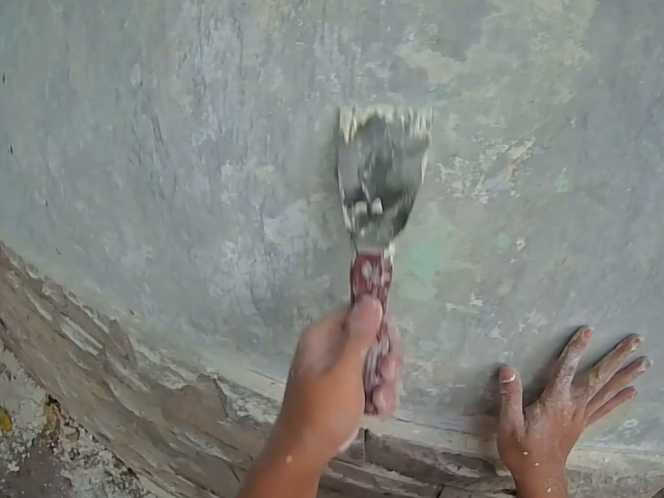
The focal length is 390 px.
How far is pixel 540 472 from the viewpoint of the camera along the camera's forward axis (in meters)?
0.253

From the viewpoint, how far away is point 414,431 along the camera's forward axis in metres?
0.379

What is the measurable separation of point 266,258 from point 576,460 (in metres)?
0.390

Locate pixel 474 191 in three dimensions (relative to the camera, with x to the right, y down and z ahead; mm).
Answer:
(92, -38, 238)

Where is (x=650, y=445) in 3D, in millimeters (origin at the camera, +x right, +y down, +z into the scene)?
(341, 234, 281)

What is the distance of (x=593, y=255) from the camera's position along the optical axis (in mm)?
223

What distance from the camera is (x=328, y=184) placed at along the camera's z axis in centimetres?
28.0

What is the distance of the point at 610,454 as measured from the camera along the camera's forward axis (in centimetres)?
30.7

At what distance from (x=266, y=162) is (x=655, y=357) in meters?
0.366

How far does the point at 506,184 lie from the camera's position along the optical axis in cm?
22.6

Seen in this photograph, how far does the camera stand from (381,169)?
240mm

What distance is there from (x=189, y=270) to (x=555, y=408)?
381mm

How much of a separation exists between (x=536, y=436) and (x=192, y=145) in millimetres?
379

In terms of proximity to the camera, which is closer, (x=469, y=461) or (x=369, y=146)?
(x=369, y=146)

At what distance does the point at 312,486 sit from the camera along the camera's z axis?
0.773 feet

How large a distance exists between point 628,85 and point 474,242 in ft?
0.493

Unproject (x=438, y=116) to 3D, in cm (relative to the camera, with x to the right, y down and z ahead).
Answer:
(6.3, -8.3, 22.3)

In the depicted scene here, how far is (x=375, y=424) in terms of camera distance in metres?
0.380

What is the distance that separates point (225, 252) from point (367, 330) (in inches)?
7.27
